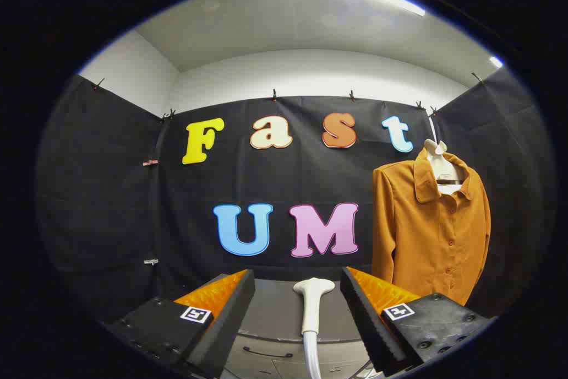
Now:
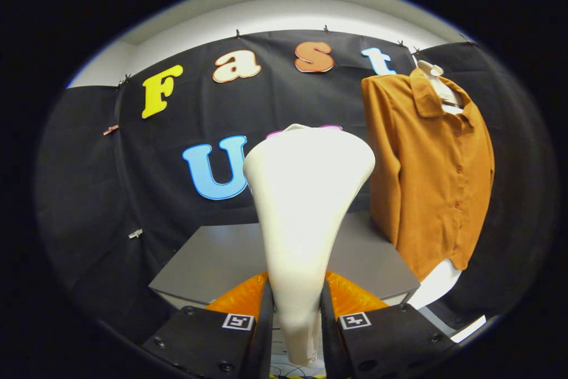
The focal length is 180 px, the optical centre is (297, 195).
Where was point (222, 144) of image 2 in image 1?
[250, 208]
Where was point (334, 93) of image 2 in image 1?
[354, 169]
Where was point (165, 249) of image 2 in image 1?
[175, 283]
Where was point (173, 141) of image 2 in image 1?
[207, 194]
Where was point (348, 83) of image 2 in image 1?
[366, 159]
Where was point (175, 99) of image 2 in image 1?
[214, 154]
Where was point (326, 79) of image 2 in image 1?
[347, 155]
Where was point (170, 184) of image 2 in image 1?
[197, 231]
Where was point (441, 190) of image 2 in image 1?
[432, 261]
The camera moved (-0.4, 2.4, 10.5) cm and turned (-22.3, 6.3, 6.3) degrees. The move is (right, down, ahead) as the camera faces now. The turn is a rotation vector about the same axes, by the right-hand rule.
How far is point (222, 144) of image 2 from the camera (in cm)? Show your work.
Same point in image 1: (250, 208)
Lens distortion: too large to triangulate
Depth by eye ~ 75.6 cm
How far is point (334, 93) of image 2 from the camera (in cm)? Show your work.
Same point in image 1: (354, 169)
Lens distortion: too large to triangulate
Depth by eye ~ 73.3 cm
